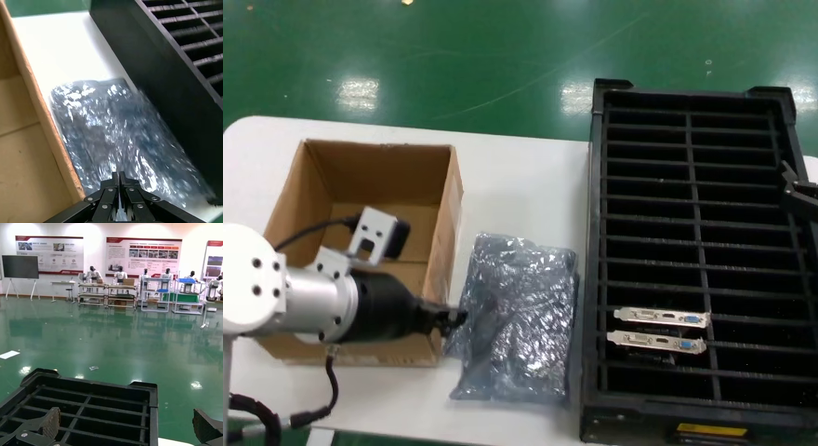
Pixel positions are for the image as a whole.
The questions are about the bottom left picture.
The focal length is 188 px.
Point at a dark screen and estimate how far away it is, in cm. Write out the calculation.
Location: (20, 267)
Opposite edges: (3, 266), (38, 267)
Apparent size = √((38 - 3)² + (267 - 266)²) = 35 px
Real size ≈ 150.7 cm
Distance from the camera = focal length × real size / apparent size = 188 × 150.7 / 35 = 809.5 cm
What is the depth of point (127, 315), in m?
6.045
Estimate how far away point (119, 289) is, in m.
7.062
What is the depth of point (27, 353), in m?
2.796
